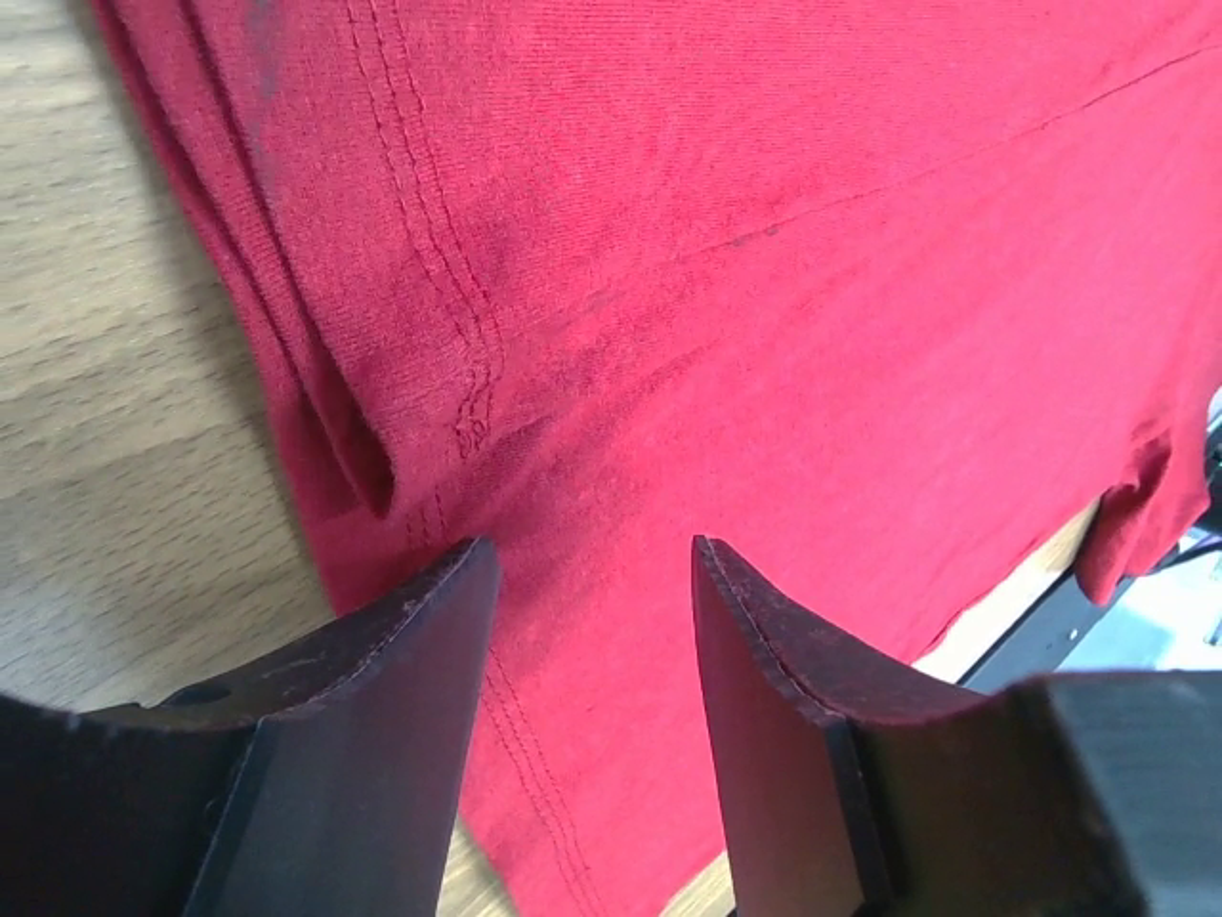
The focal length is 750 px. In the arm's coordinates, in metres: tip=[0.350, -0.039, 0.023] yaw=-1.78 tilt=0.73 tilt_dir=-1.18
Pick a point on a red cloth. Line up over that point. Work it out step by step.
Red cloth: at (837, 287)
Going straight down, the gripper lands at: (547, 519)
Offset right in the image ≈ 0.090 m
Offset up in the image ≈ 0.034 m
Image right, in the arm's axes = (cos(yaw), sin(yaw)) = (cos(-1.78), sin(-1.78)) = (-0.208, -0.978)
Image up, in the arm's axes = (-sin(yaw), cos(yaw)) = (0.978, -0.208)
Move = offset right * image right + offset up * image up = 0.090 * (-0.208, -0.978) + 0.034 * (0.978, -0.208) = (0.015, -0.095) m
New position = tip + move = (0.350, -0.039) + (0.015, -0.095) = (0.365, -0.134) m
Length of the move = sqrt(0.015^2 + (-0.095)^2) = 0.096 m
Lined up before moving (within 0.02 m)? 0.096 >= 0.02, so no
